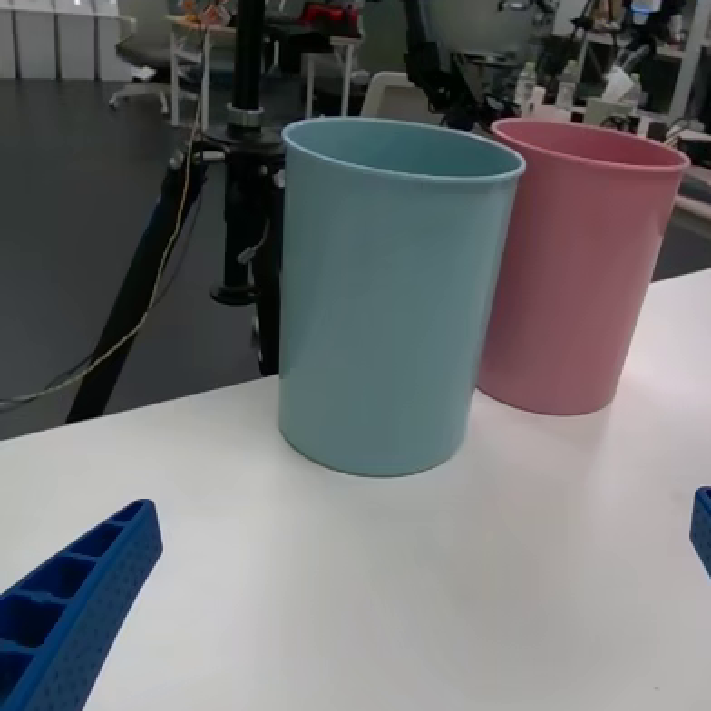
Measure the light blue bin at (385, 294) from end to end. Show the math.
True size ≈ 26.8 cm
Endpoints: (396, 476), (404, 123)
Size in pixels = √((404 − 396)² + (476 − 123)²) = 353 px
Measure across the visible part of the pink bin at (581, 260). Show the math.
True size ≈ 27.1 cm
Endpoints: (508, 406), (595, 125)
Size in pixels = √((595 − 508)² + (406 − 125)²) = 294 px
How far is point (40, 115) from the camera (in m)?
4.836
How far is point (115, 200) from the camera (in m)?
3.481
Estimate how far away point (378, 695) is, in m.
0.346
